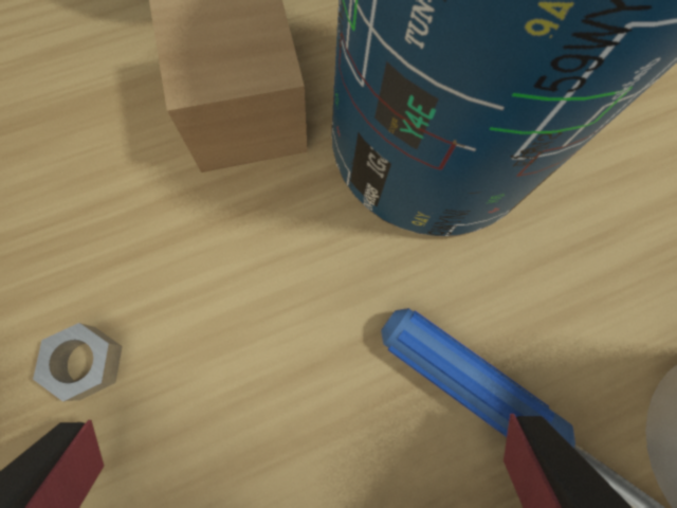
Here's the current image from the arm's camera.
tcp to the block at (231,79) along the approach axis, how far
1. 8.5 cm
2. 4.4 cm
2.
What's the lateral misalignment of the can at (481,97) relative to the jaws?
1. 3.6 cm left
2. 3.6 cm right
2.
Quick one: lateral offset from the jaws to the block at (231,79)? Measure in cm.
2.0 cm left.
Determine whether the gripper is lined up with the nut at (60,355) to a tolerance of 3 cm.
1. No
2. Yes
1.
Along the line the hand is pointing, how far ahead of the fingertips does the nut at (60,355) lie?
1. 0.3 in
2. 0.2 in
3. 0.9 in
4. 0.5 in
3.
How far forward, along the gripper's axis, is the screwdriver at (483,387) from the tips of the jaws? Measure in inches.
0.6 in.
